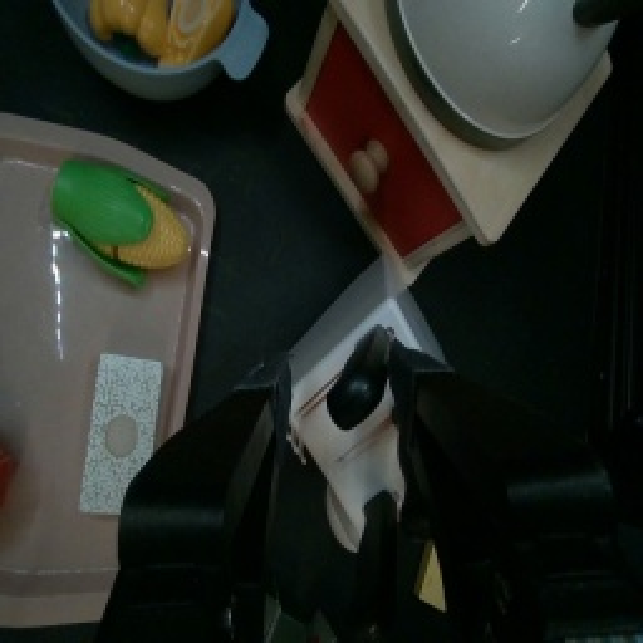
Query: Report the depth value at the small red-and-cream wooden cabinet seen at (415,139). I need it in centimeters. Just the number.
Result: 23.0
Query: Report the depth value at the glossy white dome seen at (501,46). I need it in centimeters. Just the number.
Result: 18.9
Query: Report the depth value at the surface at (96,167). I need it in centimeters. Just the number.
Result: 24.1
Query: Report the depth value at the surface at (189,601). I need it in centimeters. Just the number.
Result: 6.7
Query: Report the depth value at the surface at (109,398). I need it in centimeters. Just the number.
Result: 24.2
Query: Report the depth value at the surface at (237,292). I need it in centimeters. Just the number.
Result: 29.5
